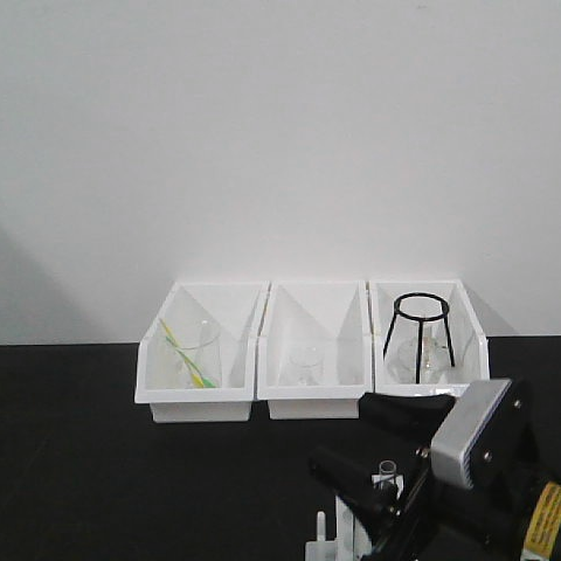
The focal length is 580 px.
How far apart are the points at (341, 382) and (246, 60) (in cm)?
49.3
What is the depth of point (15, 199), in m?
0.877
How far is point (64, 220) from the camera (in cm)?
90.1
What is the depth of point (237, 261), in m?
0.930
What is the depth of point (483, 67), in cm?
82.4
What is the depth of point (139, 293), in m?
0.955
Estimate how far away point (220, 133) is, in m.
0.849
